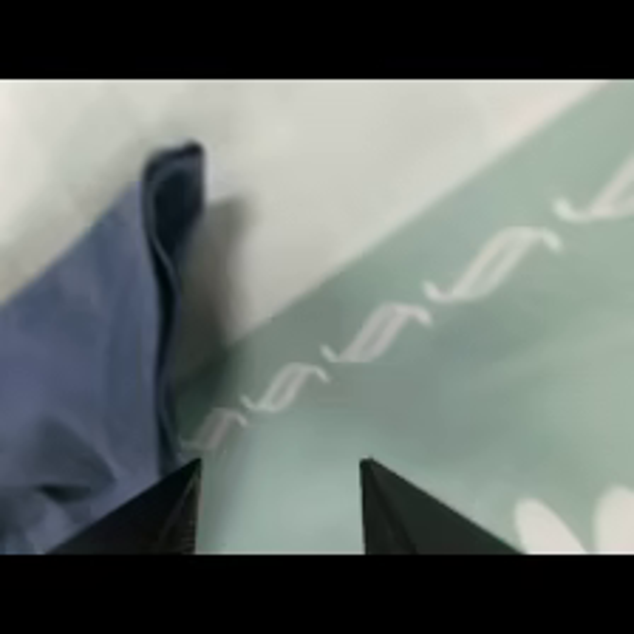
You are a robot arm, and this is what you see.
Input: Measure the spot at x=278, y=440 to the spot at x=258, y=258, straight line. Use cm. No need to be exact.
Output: approximately 6 centimeters
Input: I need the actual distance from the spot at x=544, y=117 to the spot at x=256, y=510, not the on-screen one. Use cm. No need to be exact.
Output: approximately 15 centimeters
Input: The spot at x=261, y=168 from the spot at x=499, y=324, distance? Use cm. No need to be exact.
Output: approximately 8 centimeters
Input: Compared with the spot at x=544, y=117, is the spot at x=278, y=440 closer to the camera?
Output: no
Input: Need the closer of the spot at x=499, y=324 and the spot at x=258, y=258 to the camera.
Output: the spot at x=499, y=324
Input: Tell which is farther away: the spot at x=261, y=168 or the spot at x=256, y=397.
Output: the spot at x=256, y=397
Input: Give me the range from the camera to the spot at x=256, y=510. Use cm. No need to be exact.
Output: approximately 23 centimeters
